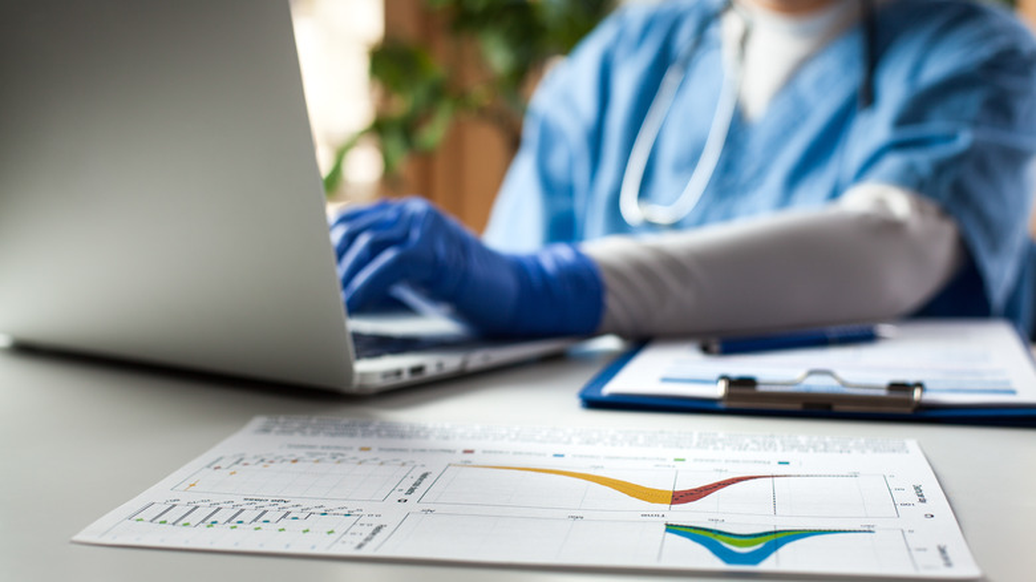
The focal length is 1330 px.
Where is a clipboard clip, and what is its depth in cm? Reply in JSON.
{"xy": [821, 399], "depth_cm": 60.8}
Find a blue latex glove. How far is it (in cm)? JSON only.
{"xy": [464, 273], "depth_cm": 71.5}
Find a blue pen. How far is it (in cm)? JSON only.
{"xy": [796, 339], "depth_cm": 74.0}
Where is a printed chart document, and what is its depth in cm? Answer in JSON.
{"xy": [553, 497], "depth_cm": 50.6}
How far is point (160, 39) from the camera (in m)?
0.559
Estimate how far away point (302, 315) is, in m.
0.608
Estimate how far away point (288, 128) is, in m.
0.556
